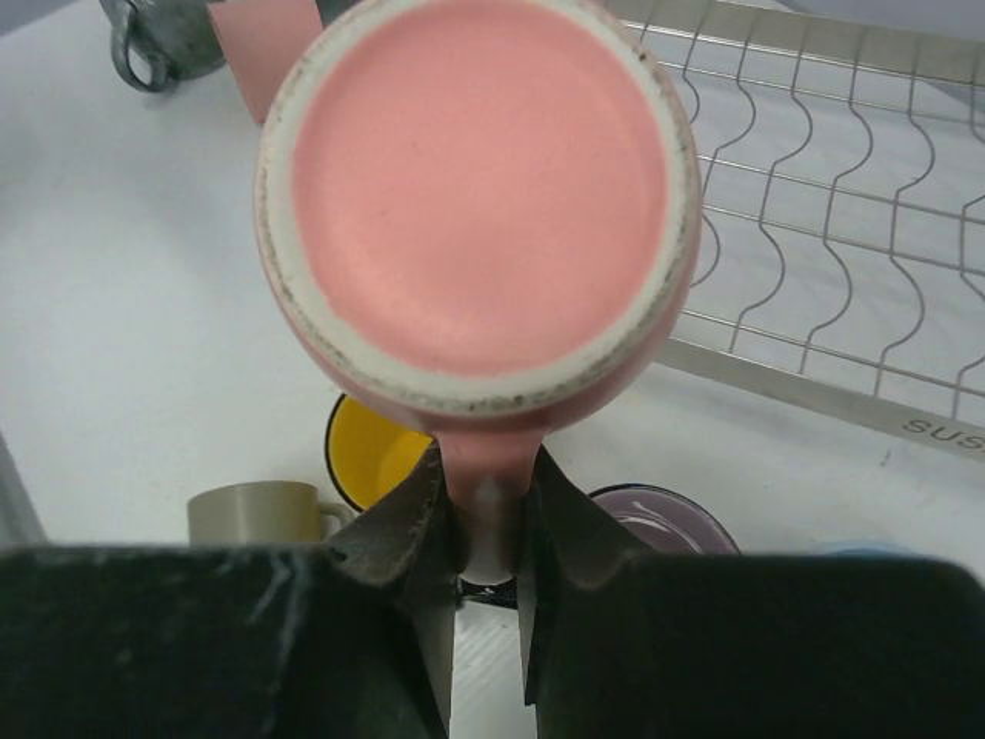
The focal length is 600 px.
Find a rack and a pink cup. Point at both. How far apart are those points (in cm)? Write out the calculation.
Rack: at (836, 304), depth ≈ 34.0 cm
Pink cup: at (480, 200), depth ≈ 7.9 cm
Gap in the image plane ≈ 19.8 cm
Depth gap = 34.0 - 7.9 = 26.1 cm
Distance = sqrt(gap in the image plane^2 + depth gap^2) = sqrt(19.8^2 + 26.1^2) = 32.8 cm
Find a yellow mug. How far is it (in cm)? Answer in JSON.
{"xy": [371, 453], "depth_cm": 33.4}
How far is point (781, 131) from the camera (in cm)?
39.7
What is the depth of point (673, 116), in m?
0.079
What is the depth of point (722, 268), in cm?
35.3
